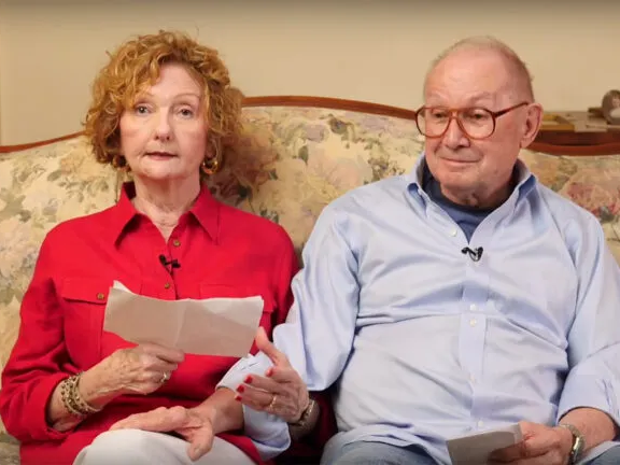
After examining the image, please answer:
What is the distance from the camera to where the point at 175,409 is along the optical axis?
1.59m

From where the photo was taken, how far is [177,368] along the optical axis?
71.0 inches

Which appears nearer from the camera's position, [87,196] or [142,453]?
[142,453]

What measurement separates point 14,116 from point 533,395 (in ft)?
10.4

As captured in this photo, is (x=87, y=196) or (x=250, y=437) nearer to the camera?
(x=250, y=437)

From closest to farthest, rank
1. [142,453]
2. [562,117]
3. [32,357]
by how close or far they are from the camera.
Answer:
[142,453], [32,357], [562,117]

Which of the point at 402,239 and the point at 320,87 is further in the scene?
the point at 320,87

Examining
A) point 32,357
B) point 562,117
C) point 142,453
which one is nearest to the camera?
point 142,453

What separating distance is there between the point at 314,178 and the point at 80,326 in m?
0.61

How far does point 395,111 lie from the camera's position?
231cm

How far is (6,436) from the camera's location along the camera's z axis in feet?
6.78

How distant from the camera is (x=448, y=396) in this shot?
1808 mm

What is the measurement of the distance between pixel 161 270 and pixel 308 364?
0.32 metres

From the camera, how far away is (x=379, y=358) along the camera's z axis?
6.11ft

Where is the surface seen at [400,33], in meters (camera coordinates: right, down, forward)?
(0.36, -0.80, 4.11)

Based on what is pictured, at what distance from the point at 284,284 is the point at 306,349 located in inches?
6.5

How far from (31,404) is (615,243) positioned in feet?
4.01

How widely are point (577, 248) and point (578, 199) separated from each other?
0.88ft

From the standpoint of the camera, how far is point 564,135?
342cm

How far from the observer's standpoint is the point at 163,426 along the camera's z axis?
1561 mm

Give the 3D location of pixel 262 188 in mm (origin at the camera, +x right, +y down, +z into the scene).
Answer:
(-102, -93, 2174)

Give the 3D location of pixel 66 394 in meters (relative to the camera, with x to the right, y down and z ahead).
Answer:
(-0.42, 0.28, 1.76)

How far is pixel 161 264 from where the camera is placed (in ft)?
6.22
